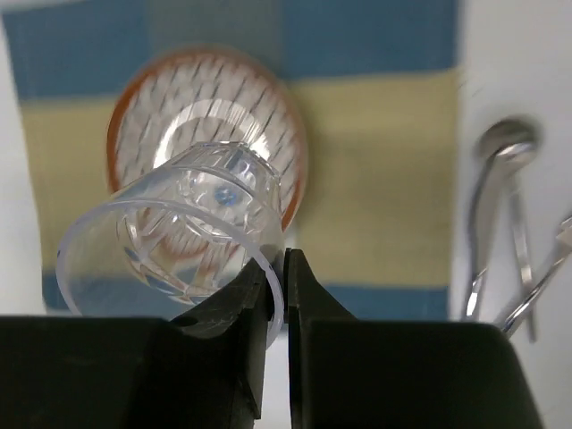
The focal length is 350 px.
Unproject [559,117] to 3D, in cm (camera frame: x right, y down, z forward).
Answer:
(22.3, -7.9, 29.2)

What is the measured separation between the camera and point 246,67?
326 mm

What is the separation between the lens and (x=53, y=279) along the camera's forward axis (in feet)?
1.404

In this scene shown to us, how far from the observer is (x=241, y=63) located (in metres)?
0.328

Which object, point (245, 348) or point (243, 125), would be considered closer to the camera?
point (245, 348)

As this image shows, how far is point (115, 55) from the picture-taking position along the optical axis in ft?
1.189

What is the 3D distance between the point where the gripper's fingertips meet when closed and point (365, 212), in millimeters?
205

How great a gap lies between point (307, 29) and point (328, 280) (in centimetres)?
24.1

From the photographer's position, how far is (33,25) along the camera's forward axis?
0.375m

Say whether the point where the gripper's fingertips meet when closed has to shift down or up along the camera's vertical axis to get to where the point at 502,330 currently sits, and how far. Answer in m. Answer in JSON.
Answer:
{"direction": "down", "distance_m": 0.094}

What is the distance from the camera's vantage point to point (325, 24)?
31.5cm

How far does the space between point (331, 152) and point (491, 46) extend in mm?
161

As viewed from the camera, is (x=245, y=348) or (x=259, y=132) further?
(x=259, y=132)

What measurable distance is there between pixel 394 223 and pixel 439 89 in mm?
126

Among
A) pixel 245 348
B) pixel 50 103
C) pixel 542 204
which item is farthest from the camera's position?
pixel 50 103

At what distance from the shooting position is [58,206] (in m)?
0.413

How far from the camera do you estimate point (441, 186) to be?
0.320m

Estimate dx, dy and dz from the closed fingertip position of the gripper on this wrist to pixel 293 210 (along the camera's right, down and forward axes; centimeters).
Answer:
(0.5, -2.0, 17.3)

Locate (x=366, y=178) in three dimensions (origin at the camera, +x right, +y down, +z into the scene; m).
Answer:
(0.069, -0.032, 0.333)

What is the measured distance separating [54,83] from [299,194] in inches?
12.00

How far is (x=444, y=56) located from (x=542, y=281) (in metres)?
0.221

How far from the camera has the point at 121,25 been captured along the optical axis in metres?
0.355

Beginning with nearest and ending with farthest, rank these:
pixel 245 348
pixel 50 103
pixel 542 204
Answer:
pixel 245 348, pixel 542 204, pixel 50 103

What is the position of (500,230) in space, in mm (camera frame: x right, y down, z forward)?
(189, 17, 319)

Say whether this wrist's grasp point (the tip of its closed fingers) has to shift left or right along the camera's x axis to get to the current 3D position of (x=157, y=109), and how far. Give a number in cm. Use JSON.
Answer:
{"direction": "left", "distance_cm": 13.0}

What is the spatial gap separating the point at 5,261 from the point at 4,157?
13.5 centimetres
